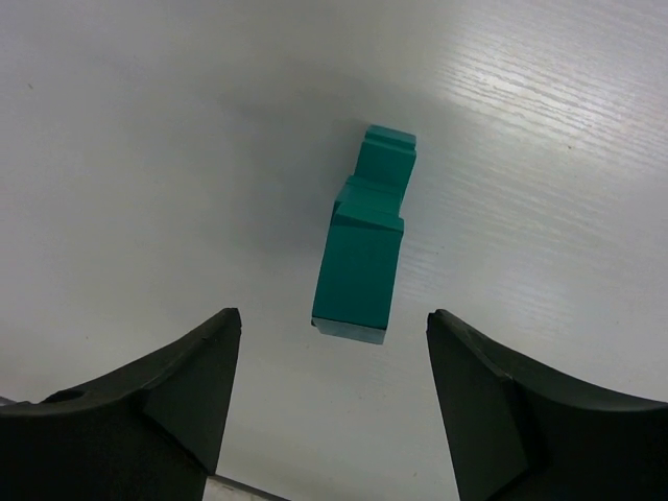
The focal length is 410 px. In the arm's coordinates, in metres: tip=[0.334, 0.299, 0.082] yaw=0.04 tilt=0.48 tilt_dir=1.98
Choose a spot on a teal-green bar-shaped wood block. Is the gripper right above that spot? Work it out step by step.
Teal-green bar-shaped wood block: at (360, 260)
Where the gripper would land: (333, 315)
Error right in the picture ≈ 0.010 m
Error up in the picture ≈ 0.021 m
Picture right, in the arm's axes = (cos(yaw), sin(yaw)) = (cos(0.04), sin(0.04)) = (0.999, 0.040)
Picture up, in the arm's axes = (-sin(yaw), cos(yaw)) = (-0.040, 0.999)
Move = error right × picture right + error up × picture up = 0.010 × (0.999, 0.040) + 0.021 × (-0.040, 0.999) = (0.009, 0.021) m
New position = tip + move = (0.334, 0.299) + (0.009, 0.021) = (0.343, 0.320) m
Distance to move = √(0.009² + 0.021²) = 0.023 m
Lined up (within 0.02 m)? 0.023 ≥ 0.02, so no
